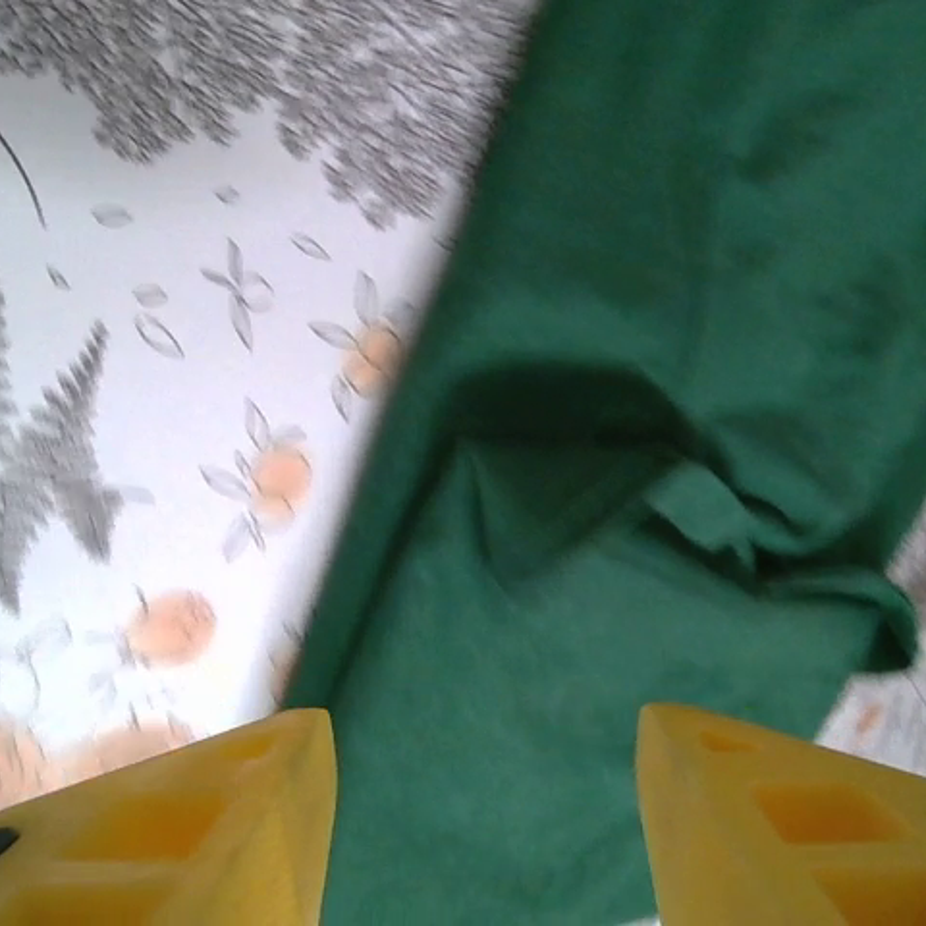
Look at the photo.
the green cloth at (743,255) alignment move from the gripper's centerline: right 7.4 centimeters and up 3.3 centimeters
forward distance from fingertips along the approach axis to the green cloth: 14.6 centimeters
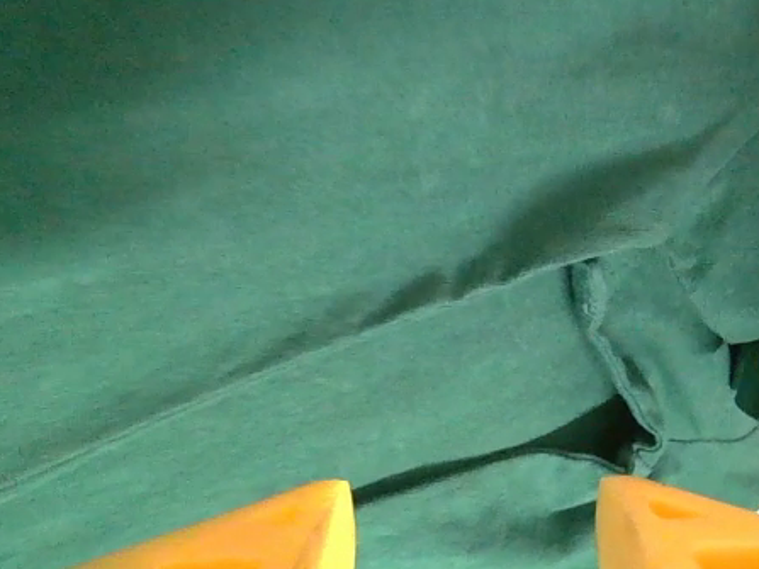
the green cloth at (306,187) alignment move from the gripper's centerline: left 3.5 centimeters and up 2.5 centimeters
forward distance from fingertips along the approach axis to the green cloth: 6.3 centimeters
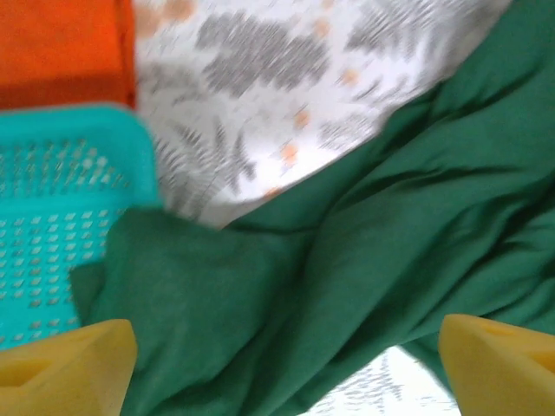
the orange cloth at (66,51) alignment move from the gripper's centerline: left 19.6 centimeters and up 6.8 centimeters
forward distance from fingertips along the approach axis to the orange cloth: 26.3 centimeters
